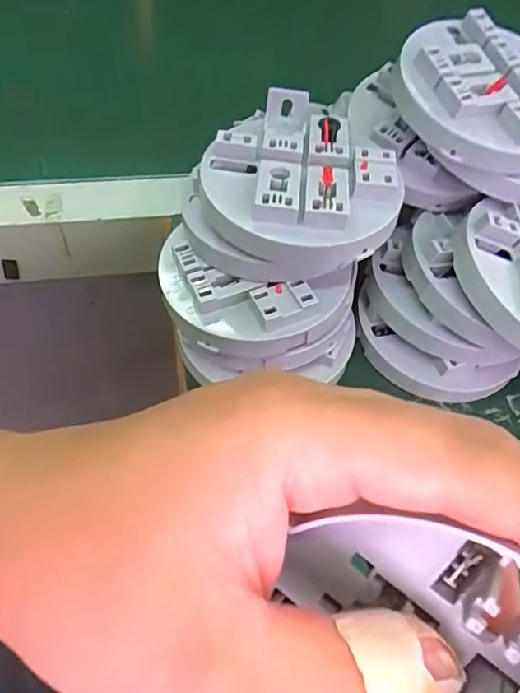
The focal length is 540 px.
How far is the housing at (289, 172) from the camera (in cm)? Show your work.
Opposite edges: (233, 126), (368, 256)
True size ~ 9.9 cm
Apparent size = sqrt((368 - 233)**2 + (256 - 126)**2) = 187 px
Distance = focal length * true size / apparent size = 540 * 9.9 / 187 = 28.6 cm
